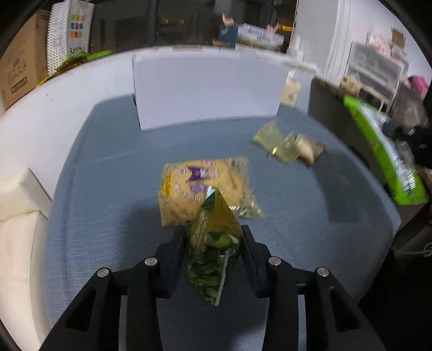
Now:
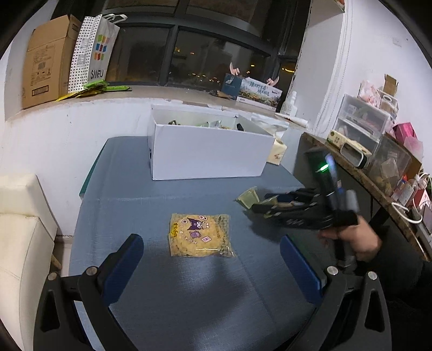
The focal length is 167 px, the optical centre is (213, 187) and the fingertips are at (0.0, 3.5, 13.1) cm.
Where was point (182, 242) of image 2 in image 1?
[179, 201]
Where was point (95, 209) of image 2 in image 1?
[71, 178]
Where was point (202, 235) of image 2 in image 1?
[209, 187]
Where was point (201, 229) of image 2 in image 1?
[207, 179]
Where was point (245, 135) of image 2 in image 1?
[252, 67]
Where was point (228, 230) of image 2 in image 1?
[247, 178]
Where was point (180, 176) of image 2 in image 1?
[176, 120]
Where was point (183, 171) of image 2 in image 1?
[179, 113]
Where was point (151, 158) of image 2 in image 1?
[136, 106]
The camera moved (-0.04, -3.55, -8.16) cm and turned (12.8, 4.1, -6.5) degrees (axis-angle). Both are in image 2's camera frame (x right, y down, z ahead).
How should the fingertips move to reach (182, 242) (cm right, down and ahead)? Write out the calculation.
In image 1: (179, 201)
Lens distortion: small
Without the rotation = (179, 201) rotated by (-12.8, -4.1, 6.5) degrees = (161, 236)
Disparity in x = 161 - 182 = -21 px
Pixels from centre = 161 - 213 = -52 px
Depth = (focal length × move right - pixels from centre × move ahead) / disparity = (167 × (-0.04) - (-52) × (-8.16)) / (-21) = (-6.68 - 424.32) / (-21) = -431 / (-21) = 20.5 cm
Right of the camera ≈ -4.0 cm
Down from the camera ≈ 7.1 cm
From the fingertips = (right, down, depth) - fingertips = (-4.0, 7.1, 20.5) - (0.0, 3.5, 13.1) = (-4.0, 3.6, 7.4) cm
Would closing now pinch that exact spot? no
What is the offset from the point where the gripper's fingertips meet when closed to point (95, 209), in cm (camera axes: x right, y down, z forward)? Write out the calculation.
In image 1: (71, 178)
Lens distortion: too large to triangulate
Estimated depth ≈ 22.8 cm
Right of the camera ≈ -19.8 cm
Down from the camera ≈ 3.7 cm
From the fingertips = (right, down, depth) - fingertips = (-19.8, 3.7, 22.8) - (0.0, 3.5, 13.1) = (-19.8, 0.2, 9.7) cm
Would closing now pinch that exact spot? no
